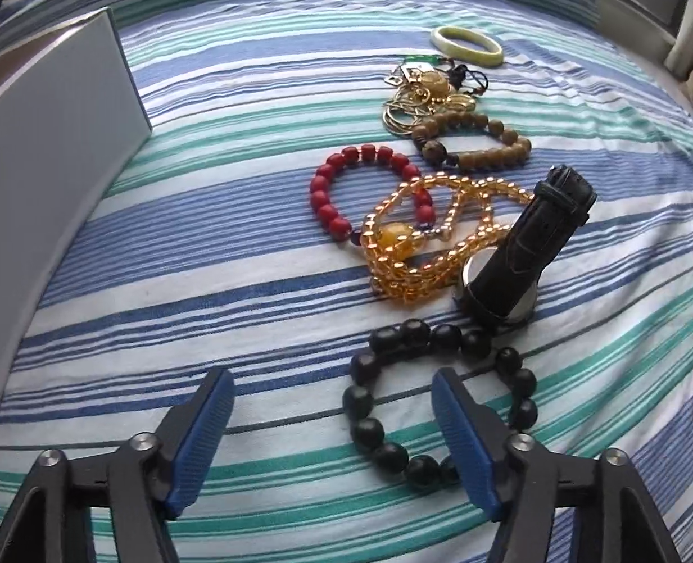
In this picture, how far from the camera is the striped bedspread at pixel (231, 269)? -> About 14.0 cm.
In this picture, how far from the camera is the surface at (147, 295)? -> About 13.1 cm.
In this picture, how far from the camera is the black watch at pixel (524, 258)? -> About 10.0 cm.
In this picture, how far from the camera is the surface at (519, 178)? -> About 17.7 cm.
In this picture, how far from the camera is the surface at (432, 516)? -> About 9.8 cm.
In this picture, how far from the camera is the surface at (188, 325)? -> About 12.7 cm.
